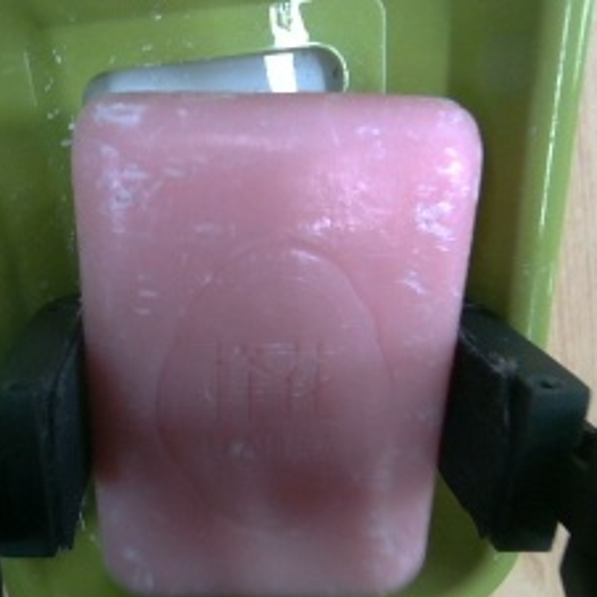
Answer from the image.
Prompt: What's the grasp width for the pink soap bar? Use centimetres.
Response: Probably around 5 centimeters.

Prompt: Tell me how long the pink soap bar is, end to end. Use centimetres.
Response: Looks like 7 centimeters.

